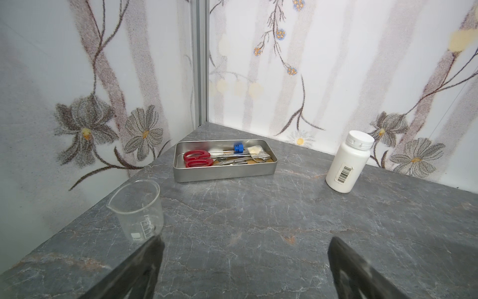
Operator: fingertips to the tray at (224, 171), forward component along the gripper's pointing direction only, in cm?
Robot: About 19.8 cm along the axis.
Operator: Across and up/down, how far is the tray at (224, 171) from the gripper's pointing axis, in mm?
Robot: You'd move 33 mm left and 91 mm down.
